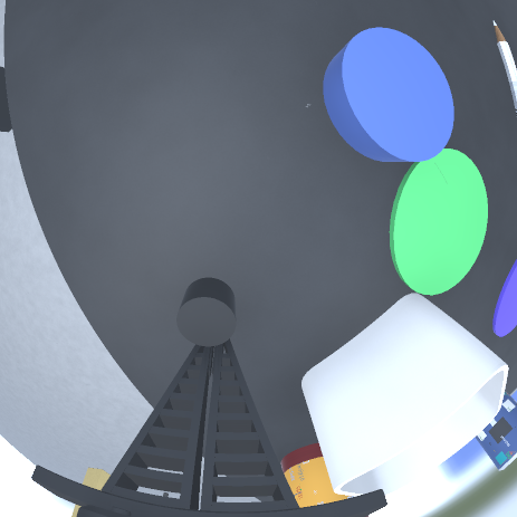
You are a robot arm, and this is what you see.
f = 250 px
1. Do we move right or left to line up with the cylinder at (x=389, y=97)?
Right!
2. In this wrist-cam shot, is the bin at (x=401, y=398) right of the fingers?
yes
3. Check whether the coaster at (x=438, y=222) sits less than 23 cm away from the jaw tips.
yes
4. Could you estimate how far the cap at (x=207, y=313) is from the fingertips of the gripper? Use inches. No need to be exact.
Around 1 in, I'd say.
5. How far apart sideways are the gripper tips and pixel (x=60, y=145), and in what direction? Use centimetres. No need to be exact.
Maybe 7 cm left.
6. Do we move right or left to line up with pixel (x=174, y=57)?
Left, as far as I can tell.
